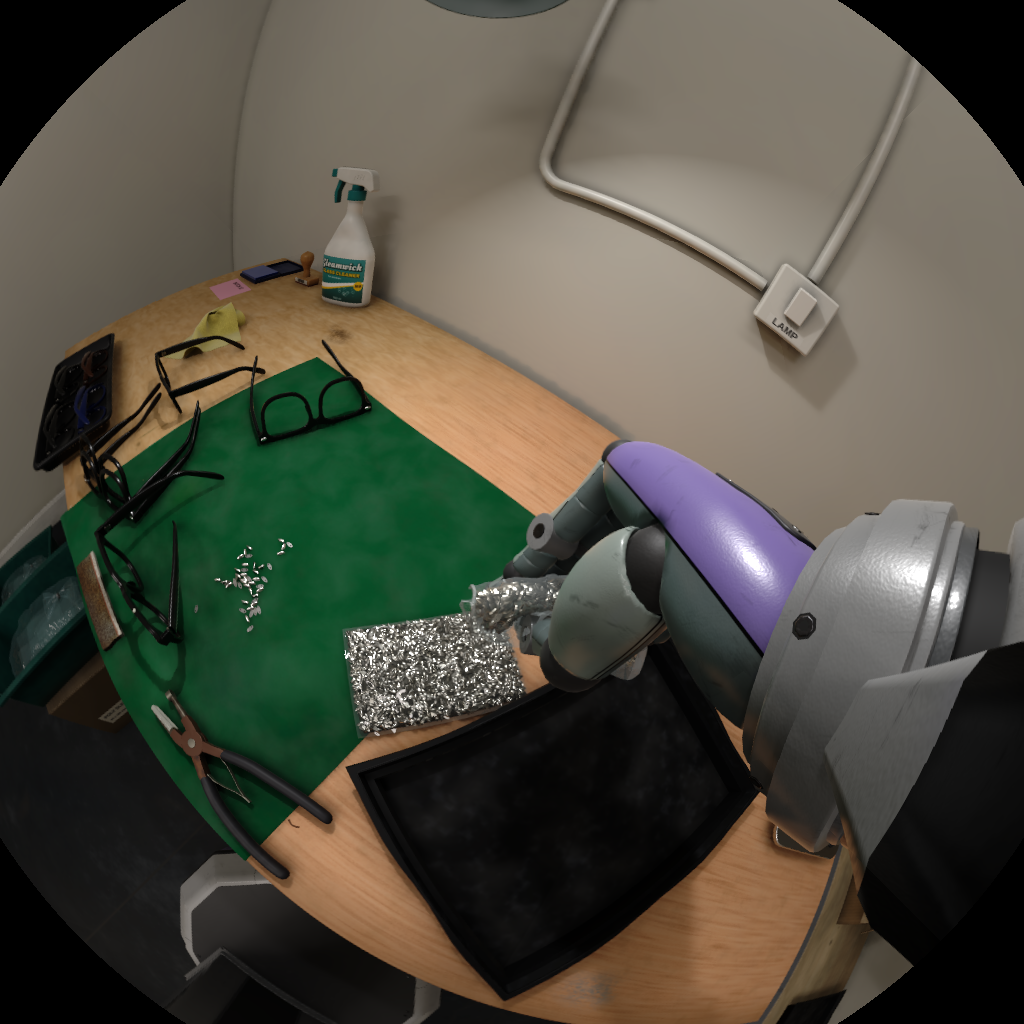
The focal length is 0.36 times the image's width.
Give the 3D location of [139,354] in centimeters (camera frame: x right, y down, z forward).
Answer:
(-64.5, -27.3, 35.1)

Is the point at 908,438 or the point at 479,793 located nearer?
the point at 479,793

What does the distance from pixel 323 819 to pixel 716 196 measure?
68.5cm

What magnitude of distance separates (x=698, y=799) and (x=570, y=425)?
482 mm

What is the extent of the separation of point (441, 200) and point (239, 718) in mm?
724

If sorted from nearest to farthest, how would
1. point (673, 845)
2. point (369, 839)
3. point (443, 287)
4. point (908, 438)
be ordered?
point (369, 839) → point (673, 845) → point (908, 438) → point (443, 287)

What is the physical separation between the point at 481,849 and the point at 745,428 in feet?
1.79

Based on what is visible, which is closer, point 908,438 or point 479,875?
point 479,875

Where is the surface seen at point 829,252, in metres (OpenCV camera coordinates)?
(0.351, -0.287, 0.219)

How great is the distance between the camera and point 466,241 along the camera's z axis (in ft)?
1.57

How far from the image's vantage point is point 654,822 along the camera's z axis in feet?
0.70

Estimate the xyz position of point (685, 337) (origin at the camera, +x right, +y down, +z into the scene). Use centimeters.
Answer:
(22.6, -22.7, 40.3)

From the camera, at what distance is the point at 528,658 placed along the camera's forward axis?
0.29 meters

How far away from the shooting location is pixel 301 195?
0.56 meters

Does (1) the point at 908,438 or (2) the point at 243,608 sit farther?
(1) the point at 908,438

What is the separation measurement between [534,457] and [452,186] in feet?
1.57

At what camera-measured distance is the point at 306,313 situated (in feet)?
1.71

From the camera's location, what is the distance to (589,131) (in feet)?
0.92

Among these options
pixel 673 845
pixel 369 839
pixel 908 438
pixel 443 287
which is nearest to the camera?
pixel 369 839

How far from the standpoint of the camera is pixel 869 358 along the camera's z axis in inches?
10.29

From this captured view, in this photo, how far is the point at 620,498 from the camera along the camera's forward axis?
103mm

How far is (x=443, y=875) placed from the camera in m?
0.16

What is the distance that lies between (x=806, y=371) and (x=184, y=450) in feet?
2.44
